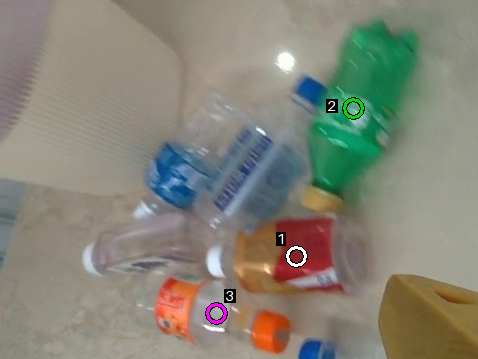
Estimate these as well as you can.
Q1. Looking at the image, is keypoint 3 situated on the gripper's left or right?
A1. right

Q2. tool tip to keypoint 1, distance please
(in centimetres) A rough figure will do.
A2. 26

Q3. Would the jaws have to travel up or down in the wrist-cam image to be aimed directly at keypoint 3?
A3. down

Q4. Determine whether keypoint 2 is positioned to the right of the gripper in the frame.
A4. yes

